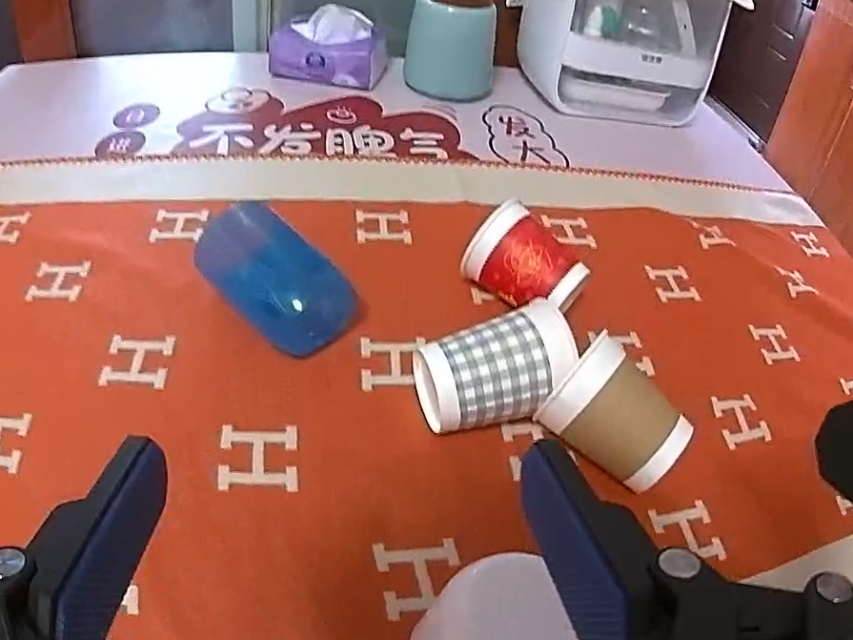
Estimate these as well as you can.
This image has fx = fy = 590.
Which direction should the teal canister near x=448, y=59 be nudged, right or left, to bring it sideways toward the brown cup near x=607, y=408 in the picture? right
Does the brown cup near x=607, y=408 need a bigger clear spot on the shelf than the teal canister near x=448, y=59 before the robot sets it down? no
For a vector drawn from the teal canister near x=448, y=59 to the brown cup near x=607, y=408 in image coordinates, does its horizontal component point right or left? right
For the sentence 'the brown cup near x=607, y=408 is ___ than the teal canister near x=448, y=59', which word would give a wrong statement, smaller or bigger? bigger
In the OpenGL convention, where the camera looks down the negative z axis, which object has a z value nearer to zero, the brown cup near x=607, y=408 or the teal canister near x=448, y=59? the brown cup
